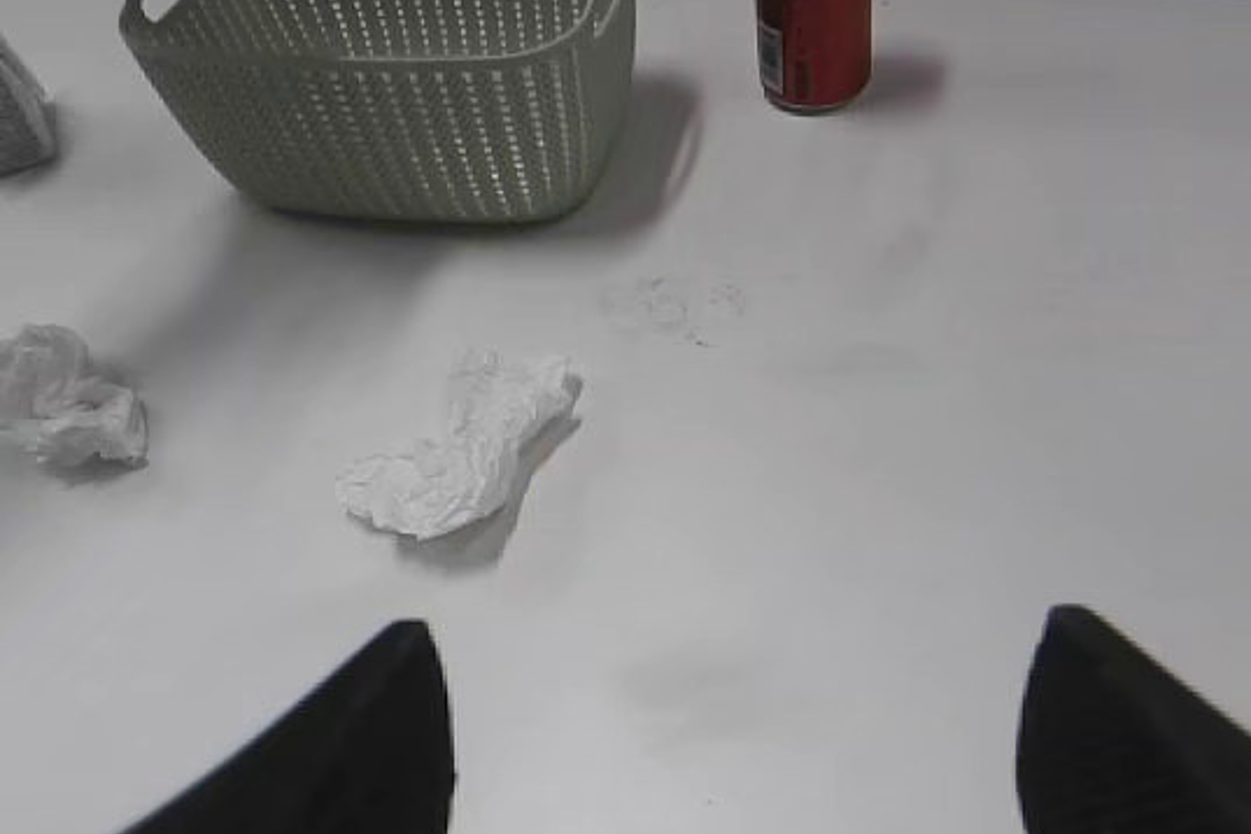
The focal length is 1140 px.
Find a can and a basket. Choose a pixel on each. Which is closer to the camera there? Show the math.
Can: at (814, 24), depth ≈ 52.0 cm
Basket: at (399, 73), depth ≈ 44.0 cm
Depths: 44.0 < 52.0
Closer: basket
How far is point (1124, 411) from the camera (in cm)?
42.0
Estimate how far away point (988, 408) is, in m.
0.42
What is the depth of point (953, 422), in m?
0.42
